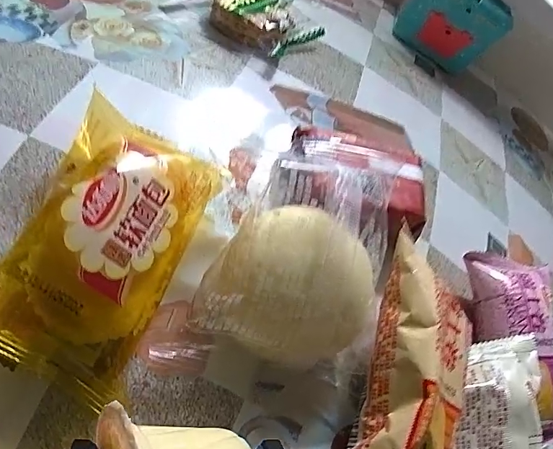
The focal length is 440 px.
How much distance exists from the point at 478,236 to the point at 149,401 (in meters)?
0.219

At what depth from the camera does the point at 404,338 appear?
0.493 feet

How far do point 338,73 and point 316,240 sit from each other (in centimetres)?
17.7

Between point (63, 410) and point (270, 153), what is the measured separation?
152 mm

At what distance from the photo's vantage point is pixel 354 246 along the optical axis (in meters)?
0.154

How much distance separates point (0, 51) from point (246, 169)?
0.486 feet

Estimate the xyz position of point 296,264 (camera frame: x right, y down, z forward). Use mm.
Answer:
(6, 13, 143)

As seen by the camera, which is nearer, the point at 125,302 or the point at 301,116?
the point at 125,302

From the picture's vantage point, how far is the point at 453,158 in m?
0.291

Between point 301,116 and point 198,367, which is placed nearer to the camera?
point 198,367

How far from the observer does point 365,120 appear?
0.268 meters

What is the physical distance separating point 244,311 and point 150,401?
0.047m

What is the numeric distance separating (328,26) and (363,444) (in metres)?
0.289

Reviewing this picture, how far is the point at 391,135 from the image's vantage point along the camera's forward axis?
10.67 inches

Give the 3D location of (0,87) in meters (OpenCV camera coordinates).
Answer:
(-0.129, -0.077, 0.183)

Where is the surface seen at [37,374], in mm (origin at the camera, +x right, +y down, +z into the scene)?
(-81, 49, 128)

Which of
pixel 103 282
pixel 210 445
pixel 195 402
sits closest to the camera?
pixel 210 445

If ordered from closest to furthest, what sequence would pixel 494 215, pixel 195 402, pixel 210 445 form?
pixel 210 445 < pixel 195 402 < pixel 494 215

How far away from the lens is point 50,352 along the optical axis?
0.123 meters

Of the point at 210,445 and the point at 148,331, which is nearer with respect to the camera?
the point at 210,445

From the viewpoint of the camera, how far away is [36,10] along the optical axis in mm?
221

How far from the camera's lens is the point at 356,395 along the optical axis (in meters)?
0.173

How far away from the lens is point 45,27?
0.215m
